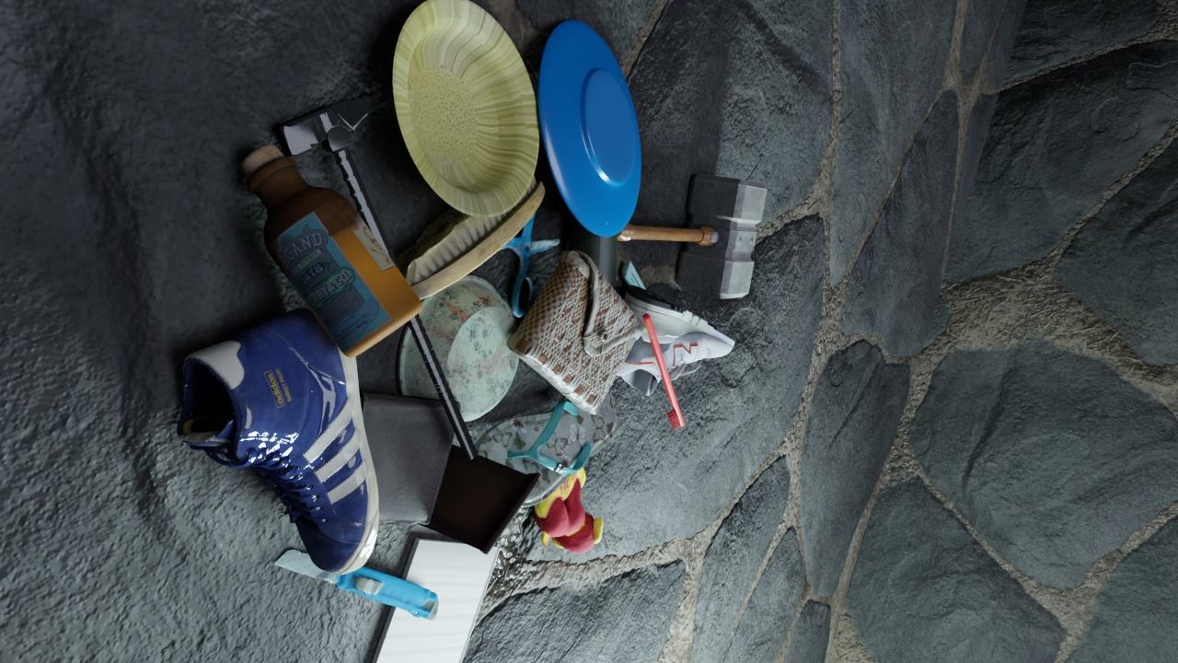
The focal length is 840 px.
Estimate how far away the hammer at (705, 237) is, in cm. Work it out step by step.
Opposite edges: (616, 237), (756, 237)
Real size across the line of sight ≈ 18.0 cm
Apparent size = 756 - 616 = 140 px
Distance = focal length · real size / apparent size = 840 · 18.0 / 140 = 108.0 cm
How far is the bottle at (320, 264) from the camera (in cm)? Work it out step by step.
Opposite edges: (254, 150), (389, 335)
Real size across the line of sight ≈ 16.5 cm
Apparent size = √((389 - 254)² + (335 - 150)²) = 229 px
Distance = focal length · real size / apparent size = 840 · 16.5 / 229 = 60.5 cm
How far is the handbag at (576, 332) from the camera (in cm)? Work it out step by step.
Opposite edges: (610, 284), (549, 384)
Real size across the line of sight ≈ 12.5 cm
Apparent size = √((610 - 549)² + (384 - 284)²) = 117 px
Distance = focal length · real size / apparent size = 840 · 12.5 / 117 = 89.7 cm
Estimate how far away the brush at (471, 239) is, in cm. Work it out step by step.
Opposite edges: (406, 280), (542, 183)
Real size across the line of sight ≈ 15.3 cm
Apparent size = √((542 - 406)² + (280 - 183)²) = 167 px
Distance = focal length · real size / apparent size = 840 · 15.3 / 167 = 77.0 cm
